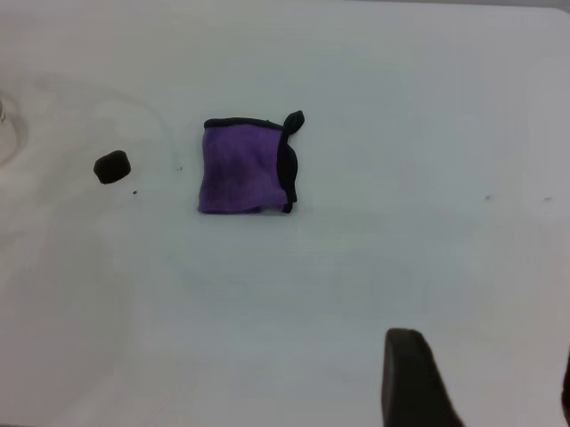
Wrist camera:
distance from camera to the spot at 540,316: 0.502 meters
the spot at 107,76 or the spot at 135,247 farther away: the spot at 107,76
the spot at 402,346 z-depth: 0.112 meters
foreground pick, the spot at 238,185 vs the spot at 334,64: the spot at 238,185
